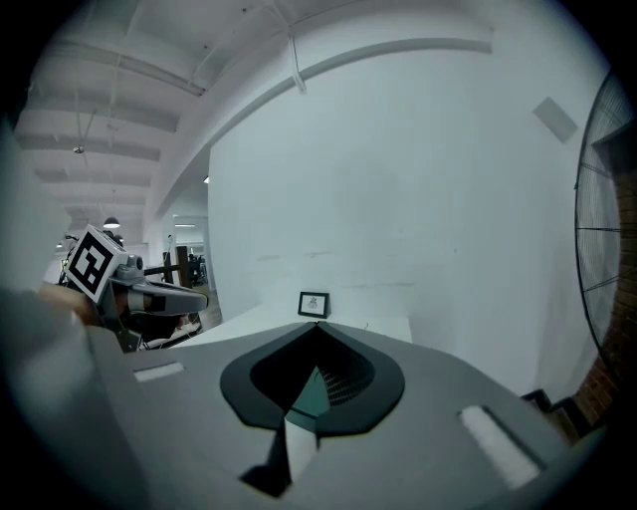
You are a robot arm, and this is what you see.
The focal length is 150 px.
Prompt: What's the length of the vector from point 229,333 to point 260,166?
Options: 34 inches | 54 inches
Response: 34 inches

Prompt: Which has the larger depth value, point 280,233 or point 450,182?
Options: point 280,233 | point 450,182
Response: point 280,233

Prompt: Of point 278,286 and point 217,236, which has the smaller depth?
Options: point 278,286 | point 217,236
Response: point 278,286

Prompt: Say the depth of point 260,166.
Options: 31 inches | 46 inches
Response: 31 inches

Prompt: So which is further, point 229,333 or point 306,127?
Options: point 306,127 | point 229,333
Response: point 306,127

